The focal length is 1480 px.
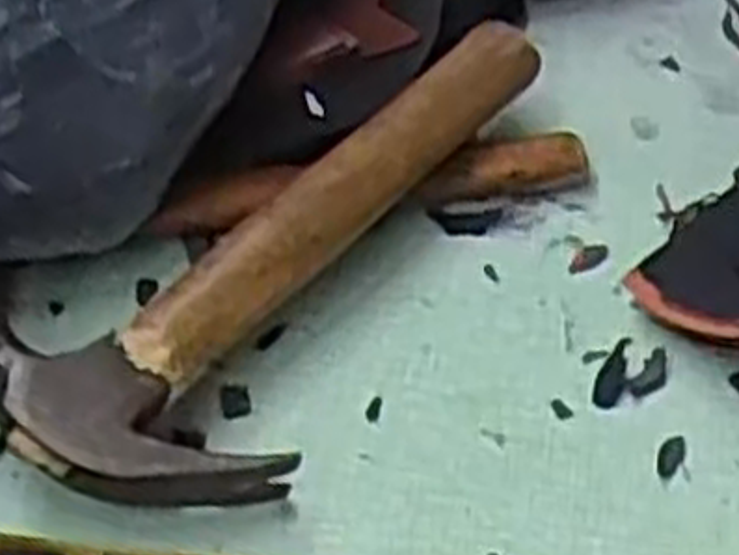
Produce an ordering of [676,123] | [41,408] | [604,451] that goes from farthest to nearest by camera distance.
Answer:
1. [676,123]
2. [604,451]
3. [41,408]

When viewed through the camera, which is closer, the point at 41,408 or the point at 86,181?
the point at 41,408

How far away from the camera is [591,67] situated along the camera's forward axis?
0.636m

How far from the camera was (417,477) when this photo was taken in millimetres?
516

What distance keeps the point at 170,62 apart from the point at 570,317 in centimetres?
17.6

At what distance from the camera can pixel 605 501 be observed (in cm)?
51.0

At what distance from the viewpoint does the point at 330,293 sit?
56.7cm

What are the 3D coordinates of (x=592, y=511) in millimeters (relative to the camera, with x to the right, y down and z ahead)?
(77, 81, 506)

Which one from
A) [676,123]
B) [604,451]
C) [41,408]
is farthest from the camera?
[676,123]

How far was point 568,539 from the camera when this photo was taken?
19.70 inches

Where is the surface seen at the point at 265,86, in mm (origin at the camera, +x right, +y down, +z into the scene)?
(-40, -74, 574)

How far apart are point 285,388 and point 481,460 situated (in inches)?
3.00

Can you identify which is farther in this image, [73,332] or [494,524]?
[73,332]

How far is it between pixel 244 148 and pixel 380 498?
6.04 inches

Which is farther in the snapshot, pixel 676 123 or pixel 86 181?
pixel 676 123

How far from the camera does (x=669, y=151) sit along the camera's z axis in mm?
620

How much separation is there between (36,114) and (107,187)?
0.039 m

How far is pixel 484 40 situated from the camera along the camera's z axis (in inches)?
23.13

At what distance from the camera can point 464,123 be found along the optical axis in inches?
22.45

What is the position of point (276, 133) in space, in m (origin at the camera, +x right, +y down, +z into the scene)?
(-0.036, -0.056, 0.581)

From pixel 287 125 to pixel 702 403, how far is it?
0.631ft

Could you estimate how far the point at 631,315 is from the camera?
558 mm

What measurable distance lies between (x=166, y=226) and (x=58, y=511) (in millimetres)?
126
